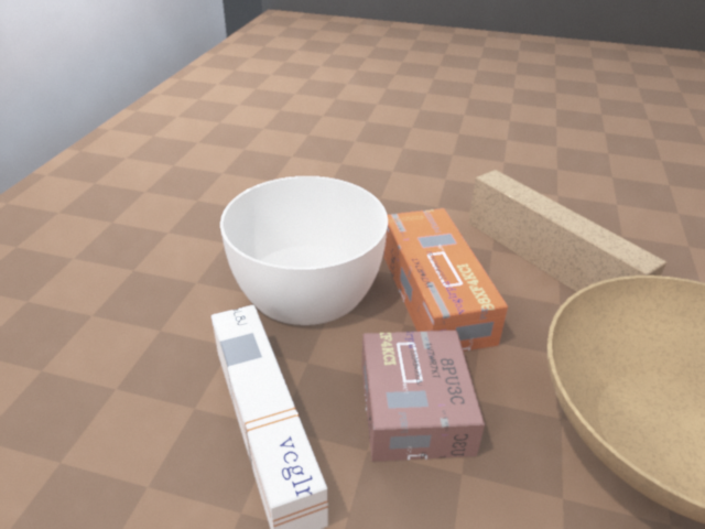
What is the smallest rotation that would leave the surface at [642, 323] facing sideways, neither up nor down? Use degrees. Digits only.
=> 41
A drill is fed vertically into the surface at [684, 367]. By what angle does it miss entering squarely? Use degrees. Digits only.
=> 38
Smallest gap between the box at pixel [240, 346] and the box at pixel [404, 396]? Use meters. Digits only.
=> 0.036
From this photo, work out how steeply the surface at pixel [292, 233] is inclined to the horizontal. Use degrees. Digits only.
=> 69
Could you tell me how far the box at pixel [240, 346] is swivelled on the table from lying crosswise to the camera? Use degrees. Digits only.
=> 68
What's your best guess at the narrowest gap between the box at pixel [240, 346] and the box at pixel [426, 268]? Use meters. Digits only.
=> 0.102
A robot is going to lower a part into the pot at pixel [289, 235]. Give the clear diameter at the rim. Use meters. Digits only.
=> 0.113
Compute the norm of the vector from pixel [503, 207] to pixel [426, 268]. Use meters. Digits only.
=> 0.110
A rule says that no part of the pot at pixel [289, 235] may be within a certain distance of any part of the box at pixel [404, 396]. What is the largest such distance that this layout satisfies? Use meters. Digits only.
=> 0.035
